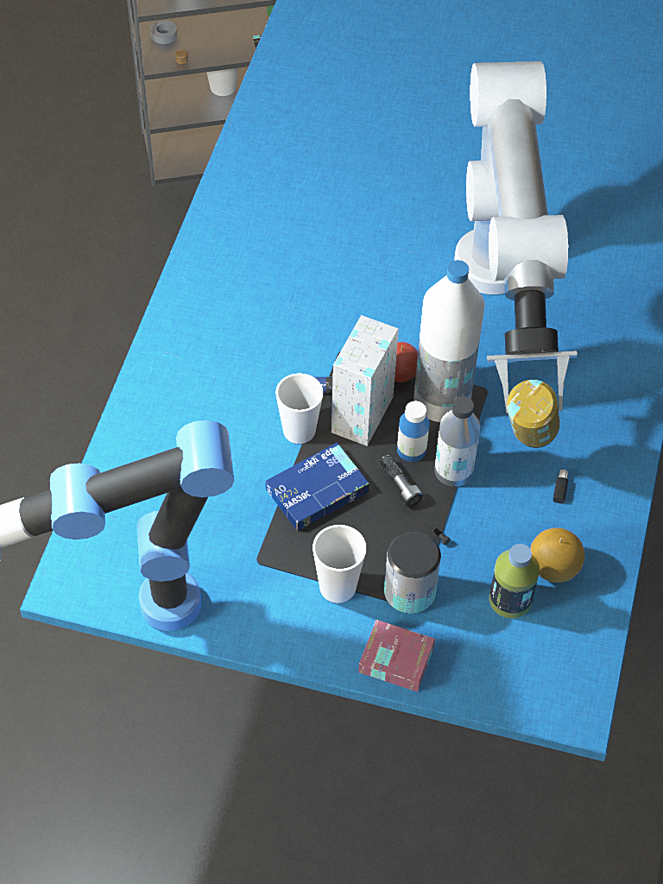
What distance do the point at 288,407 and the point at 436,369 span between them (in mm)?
237

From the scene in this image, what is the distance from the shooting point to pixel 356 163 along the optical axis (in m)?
2.83

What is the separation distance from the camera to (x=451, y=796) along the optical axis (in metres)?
3.11

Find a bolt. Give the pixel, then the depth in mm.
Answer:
(401, 482), 2434 mm

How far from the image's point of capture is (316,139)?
2.87 meters

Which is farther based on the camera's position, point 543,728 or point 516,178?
point 516,178

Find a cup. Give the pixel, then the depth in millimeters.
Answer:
(299, 406), 2502 millimeters

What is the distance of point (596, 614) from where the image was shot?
7.697 feet

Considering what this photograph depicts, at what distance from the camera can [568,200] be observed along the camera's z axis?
2794 mm

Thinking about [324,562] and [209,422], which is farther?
[324,562]

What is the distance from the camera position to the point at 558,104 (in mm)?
2923

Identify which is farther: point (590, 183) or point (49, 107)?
point (49, 107)

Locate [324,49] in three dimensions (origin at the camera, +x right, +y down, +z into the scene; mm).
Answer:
(-13, -712, 2993)

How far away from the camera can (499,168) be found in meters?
2.41

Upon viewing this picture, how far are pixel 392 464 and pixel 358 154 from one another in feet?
2.16

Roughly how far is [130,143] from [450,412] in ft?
6.37

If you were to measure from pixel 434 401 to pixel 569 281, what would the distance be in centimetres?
37.0

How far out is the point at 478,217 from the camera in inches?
100.04

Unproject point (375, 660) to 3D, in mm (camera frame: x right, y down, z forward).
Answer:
(60, 301, 2268)
